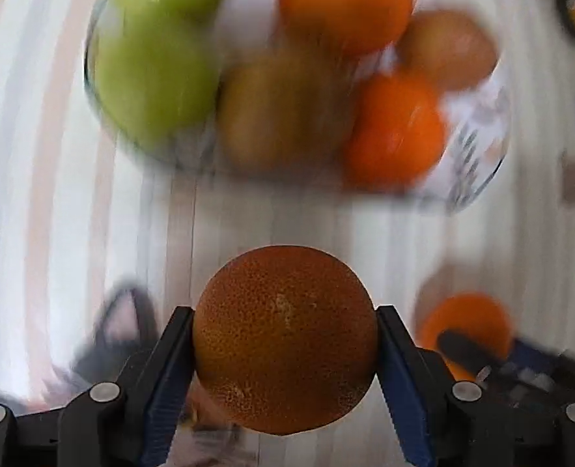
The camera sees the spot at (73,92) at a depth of 20 cm.
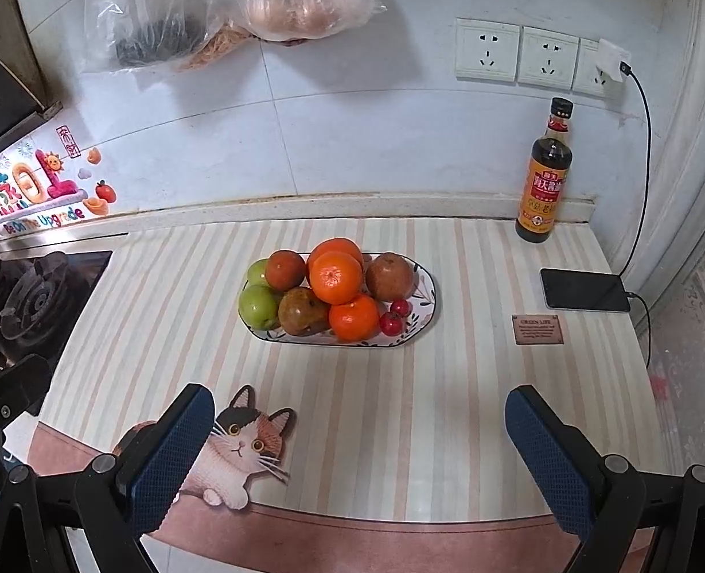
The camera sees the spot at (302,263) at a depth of 46 cm.
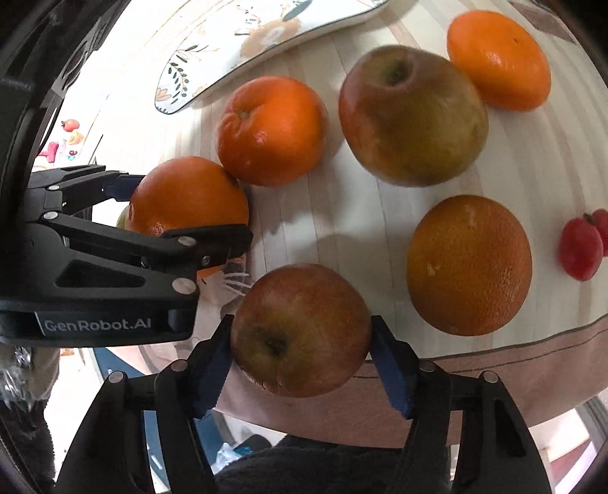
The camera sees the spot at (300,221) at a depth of 14 cm.
